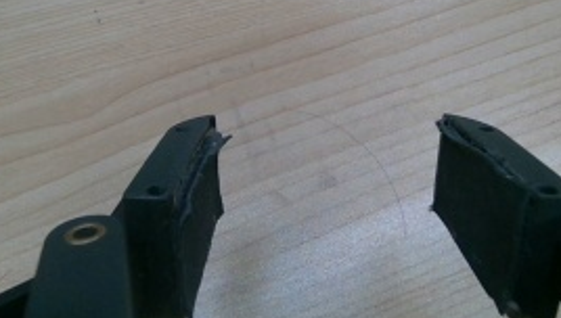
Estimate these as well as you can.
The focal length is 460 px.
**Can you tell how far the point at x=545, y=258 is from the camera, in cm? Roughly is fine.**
7

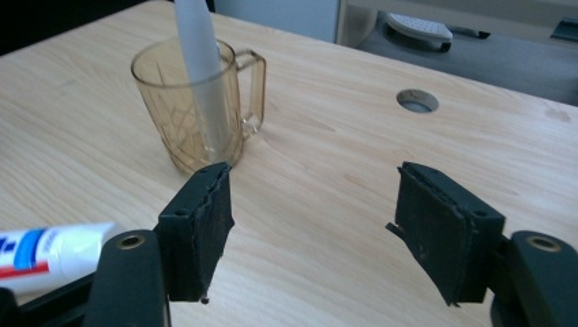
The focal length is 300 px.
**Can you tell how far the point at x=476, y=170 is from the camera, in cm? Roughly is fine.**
28

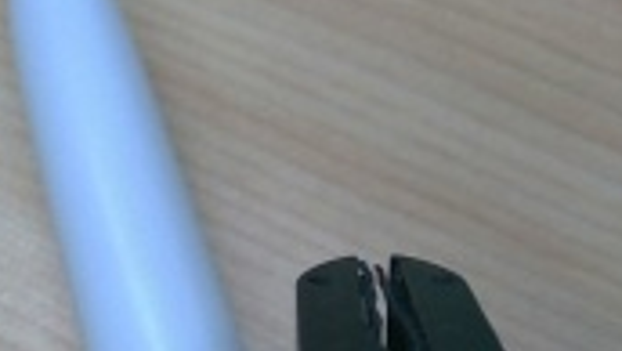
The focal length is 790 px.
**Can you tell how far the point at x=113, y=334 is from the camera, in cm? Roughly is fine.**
13

